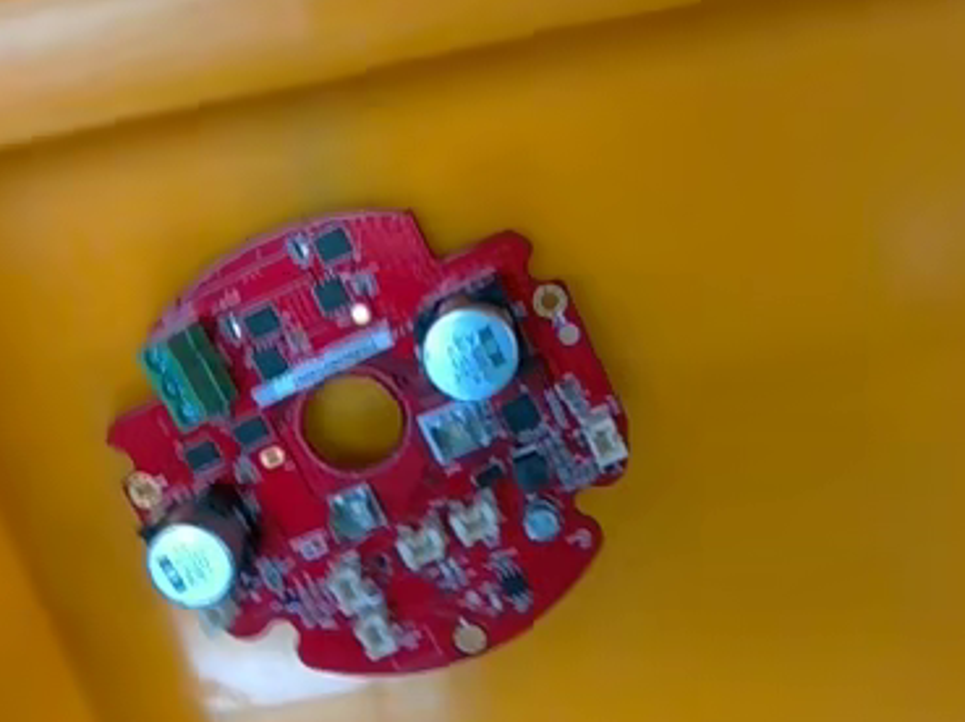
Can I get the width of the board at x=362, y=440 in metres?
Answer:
Around 0.091 m
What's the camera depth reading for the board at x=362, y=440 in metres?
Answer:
Around 0.193 m
